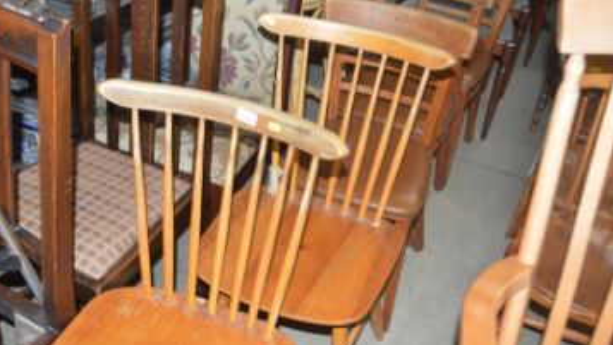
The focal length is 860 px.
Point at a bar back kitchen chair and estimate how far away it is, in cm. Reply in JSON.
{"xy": [177, 333], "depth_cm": 140.4}
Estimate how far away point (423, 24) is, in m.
1.70
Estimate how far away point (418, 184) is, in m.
1.78
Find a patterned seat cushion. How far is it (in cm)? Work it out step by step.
Position in the image: (98, 206)
Edge pixels: (19, 215), (186, 191)
Span in the image = √((186 − 19)² + (215 − 191)²) = 169 px
True span ≈ 31.7 cm
Distance = focal length × true span ÷ span in the image = 860 × 31.7 ÷ 169 = 161.3 cm
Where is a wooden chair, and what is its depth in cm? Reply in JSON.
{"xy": [347, 189], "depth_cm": 168.8}
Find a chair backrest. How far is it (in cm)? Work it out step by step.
Position in the image: (254, 193)
Edge pixels: (193, 90), (268, 337)
Span in the image = √((268 − 193)² + (337 − 90)²) = 258 px
True span ≈ 39.0 cm
Distance = focal length × true span ÷ span in the image = 860 × 39.0 ÷ 258 = 130.0 cm
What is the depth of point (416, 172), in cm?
181.6
